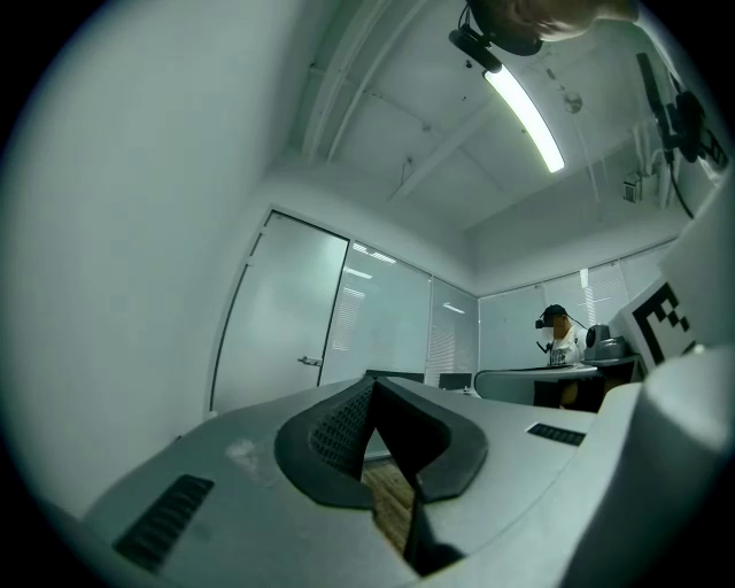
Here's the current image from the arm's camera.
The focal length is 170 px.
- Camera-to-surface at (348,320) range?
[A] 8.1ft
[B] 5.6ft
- [B]
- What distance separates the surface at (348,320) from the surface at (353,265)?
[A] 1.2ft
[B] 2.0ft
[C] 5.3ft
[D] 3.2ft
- [B]
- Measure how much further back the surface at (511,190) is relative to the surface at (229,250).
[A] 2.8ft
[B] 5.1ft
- [A]
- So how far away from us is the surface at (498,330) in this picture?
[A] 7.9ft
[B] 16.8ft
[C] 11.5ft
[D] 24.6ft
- [A]
